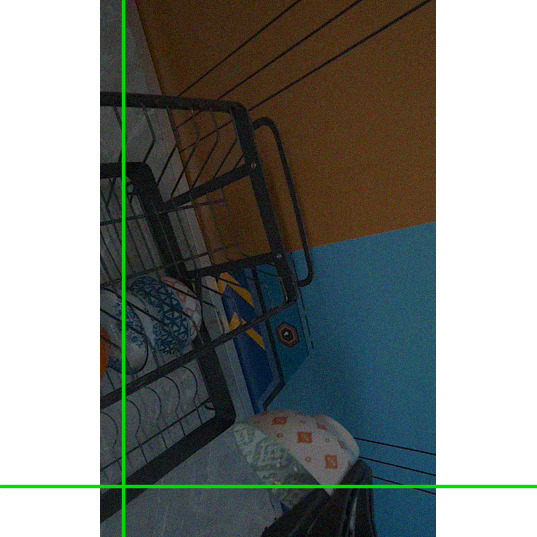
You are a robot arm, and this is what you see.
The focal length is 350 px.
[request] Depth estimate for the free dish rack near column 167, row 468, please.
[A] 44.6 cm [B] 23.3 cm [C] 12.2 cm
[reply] A
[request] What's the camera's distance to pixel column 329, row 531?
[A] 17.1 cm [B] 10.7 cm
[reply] A
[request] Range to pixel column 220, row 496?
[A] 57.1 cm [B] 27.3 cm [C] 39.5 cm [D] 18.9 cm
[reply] A
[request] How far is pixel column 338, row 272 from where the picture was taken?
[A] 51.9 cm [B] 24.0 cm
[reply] A
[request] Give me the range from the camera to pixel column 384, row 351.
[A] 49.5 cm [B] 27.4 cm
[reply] A
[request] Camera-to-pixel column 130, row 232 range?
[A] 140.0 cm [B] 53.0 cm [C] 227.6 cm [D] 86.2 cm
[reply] B
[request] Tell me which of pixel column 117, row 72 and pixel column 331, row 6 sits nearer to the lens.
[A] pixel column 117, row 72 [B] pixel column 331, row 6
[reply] B
